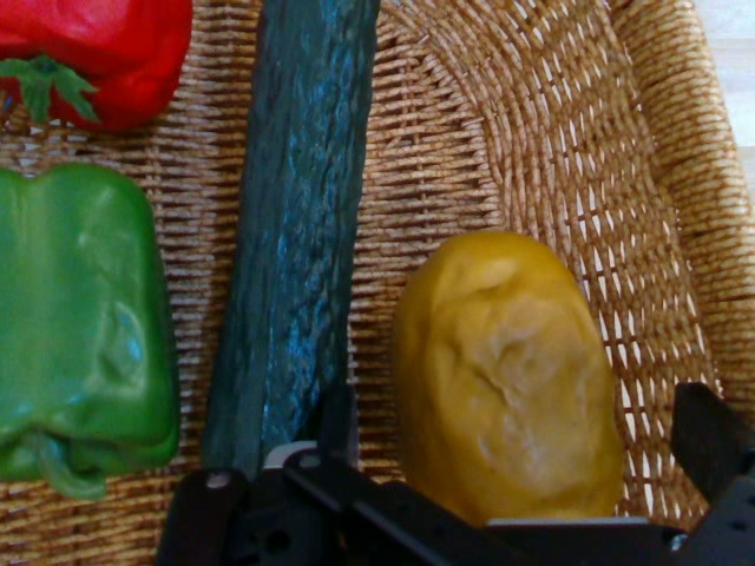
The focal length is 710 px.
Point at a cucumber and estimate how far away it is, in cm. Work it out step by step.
Pixel: (281, 353)
Opposite edges: (239, 229), (353, 244)
Size in the image = sqrt((353 - 239)^2 + (244 - 229)^2) = 115 px
Real size ≈ 3.3 cm
Depth = focal length * real size / size in the image = 710 * 3.3 / 115 = 20.4 cm
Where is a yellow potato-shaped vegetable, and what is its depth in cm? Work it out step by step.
Pixel: (501, 370)
Opposite edges: (395, 386), (609, 367)
Size in the image = sqrt((609 - 395)^2 + (386 - 367)^2) = 215 px
Real size ≈ 5.8 cm
Depth = focal length * real size / size in the image = 710 * 5.8 / 215 = 19.2 cm
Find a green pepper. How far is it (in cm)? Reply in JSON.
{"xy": [90, 412], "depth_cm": 16.6}
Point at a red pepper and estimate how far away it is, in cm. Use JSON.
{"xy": [92, 64], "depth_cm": 20.3}
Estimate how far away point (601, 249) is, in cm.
23.3
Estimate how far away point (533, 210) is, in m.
0.251
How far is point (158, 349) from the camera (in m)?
0.180
